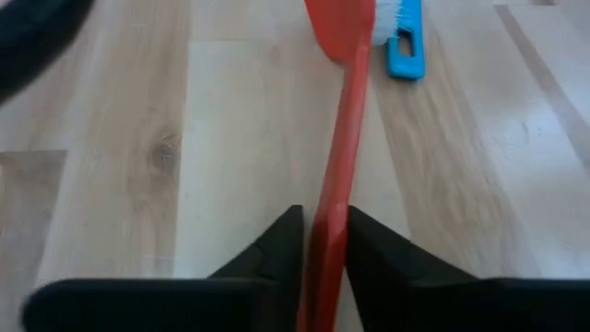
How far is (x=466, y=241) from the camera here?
10.8 centimetres

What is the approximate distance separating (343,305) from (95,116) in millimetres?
119

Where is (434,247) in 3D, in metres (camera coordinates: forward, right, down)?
(0.108, 0.050, 0.029)

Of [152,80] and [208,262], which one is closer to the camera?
[208,262]

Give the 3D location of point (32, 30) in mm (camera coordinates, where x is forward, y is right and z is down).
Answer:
(135, -121, -63)

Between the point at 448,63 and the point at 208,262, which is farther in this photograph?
the point at 448,63

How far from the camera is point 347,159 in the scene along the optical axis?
10.3cm

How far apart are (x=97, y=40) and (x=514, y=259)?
0.646 feet

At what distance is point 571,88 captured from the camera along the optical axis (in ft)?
0.49

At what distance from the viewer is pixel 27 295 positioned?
0.296 feet

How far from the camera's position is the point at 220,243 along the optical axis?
10.1 centimetres

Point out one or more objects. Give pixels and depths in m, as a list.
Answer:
- red brush (338, 175): 0.101 m

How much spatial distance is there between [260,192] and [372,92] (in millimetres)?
71

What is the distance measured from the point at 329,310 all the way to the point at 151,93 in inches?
4.31

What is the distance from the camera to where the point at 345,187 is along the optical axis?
9.8 cm

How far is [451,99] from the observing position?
5.50 inches

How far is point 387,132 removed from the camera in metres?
0.13

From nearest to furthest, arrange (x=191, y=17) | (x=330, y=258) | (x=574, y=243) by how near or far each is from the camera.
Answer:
(x=330, y=258) → (x=574, y=243) → (x=191, y=17)
